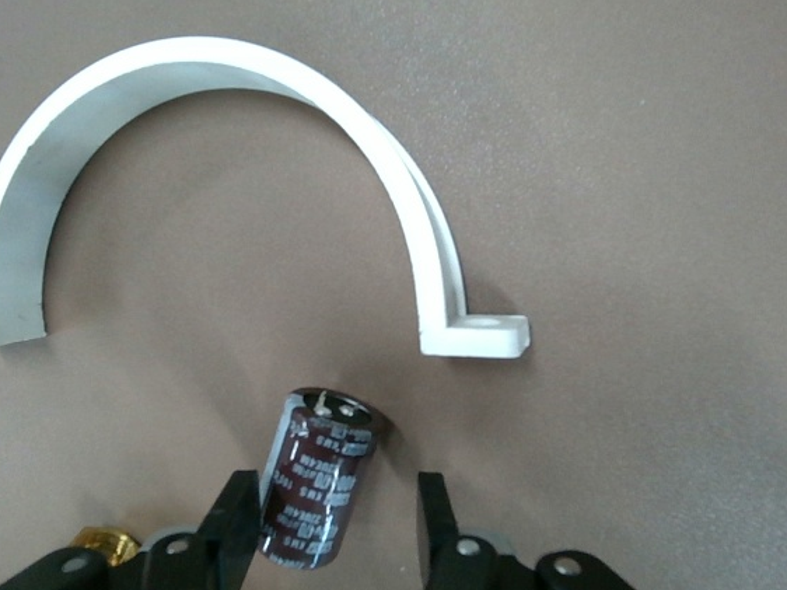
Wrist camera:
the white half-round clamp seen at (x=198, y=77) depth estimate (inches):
6.5
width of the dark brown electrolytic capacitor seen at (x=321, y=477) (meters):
0.027
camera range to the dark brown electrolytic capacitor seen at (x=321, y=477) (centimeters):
15.0
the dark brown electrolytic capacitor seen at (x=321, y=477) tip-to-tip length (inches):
2.0
